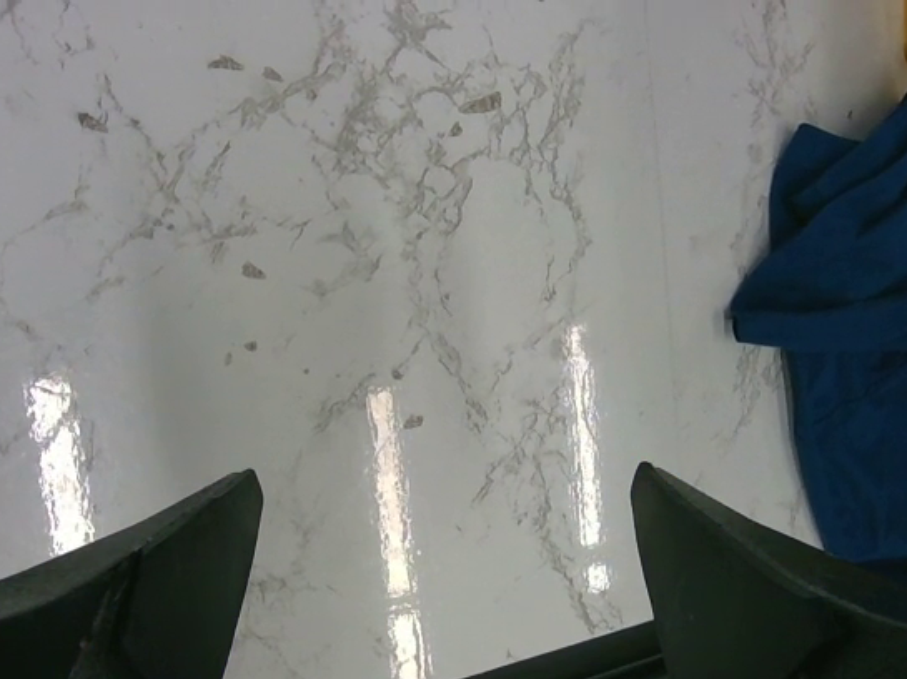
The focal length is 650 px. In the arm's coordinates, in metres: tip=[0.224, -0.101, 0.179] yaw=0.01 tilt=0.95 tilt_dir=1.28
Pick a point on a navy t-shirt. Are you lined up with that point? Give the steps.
Navy t-shirt: pixel (882, 333)
Spot straight below the gripper: (305, 446)
Error right in the image ≈ 0.364 m
Error up in the image ≈ 0.066 m
Image right, in the arm's axes = (cos(yaw), sin(yaw)) = (cos(0.01), sin(0.01)) = (1.000, 0.010)
Image up, in the arm's axes = (-sin(yaw), cos(yaw)) = (-0.010, 1.000)
Move = error right × image right + error up × image up = 0.364 × (1.000, 0.010) + 0.066 × (-0.010, 1.000) = (0.363, 0.070) m
Goal = tip + move = (0.224, -0.101) + (0.363, 0.070) = (0.587, -0.031) m
Distance to move = √(0.363² + 0.070²) = 0.370 m
Lined up (within 0.02 m)? 0.370 ≥ 0.02, so no
